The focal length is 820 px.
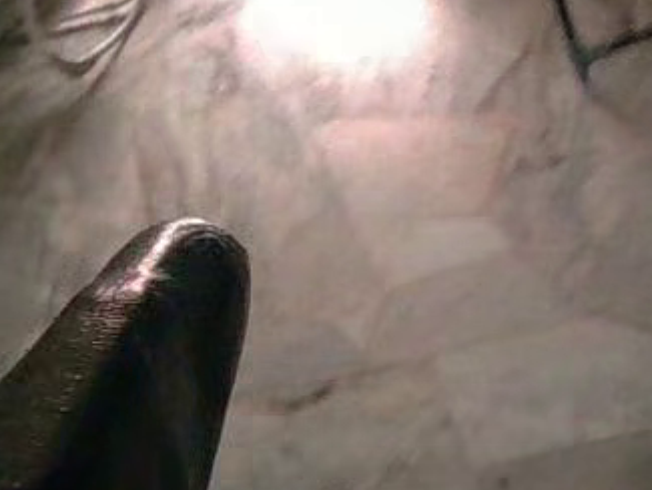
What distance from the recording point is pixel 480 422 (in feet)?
2.712

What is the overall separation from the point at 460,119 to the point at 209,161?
16.05 inches

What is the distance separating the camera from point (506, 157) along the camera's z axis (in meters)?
1.036

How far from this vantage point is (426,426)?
2.787 feet

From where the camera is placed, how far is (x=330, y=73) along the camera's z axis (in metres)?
1.324

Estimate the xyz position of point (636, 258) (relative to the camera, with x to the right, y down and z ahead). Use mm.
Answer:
(343, 15, 859)

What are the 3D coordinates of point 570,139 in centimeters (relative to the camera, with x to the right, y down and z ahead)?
(31.5, -13.6, 100.9)

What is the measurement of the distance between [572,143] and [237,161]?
520 mm

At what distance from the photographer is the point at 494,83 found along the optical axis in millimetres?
1142

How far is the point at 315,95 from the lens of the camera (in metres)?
1.299

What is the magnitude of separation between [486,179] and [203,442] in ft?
3.190

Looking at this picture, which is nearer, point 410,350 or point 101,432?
point 101,432

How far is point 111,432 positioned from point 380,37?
1.326 metres

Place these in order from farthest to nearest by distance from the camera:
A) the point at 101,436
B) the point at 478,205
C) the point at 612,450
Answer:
the point at 478,205 → the point at 612,450 → the point at 101,436

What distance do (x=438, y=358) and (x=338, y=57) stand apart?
639 mm

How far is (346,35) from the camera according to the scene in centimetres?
137.8

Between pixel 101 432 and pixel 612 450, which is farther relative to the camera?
pixel 612 450

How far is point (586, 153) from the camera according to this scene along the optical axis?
0.983m

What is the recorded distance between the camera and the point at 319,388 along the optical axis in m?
0.930

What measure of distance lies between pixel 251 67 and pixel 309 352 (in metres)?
0.644

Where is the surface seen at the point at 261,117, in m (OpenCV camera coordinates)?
(-0.099, -0.204, 1.319)

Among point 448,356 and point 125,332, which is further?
point 448,356

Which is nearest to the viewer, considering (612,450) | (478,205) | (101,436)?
(101,436)
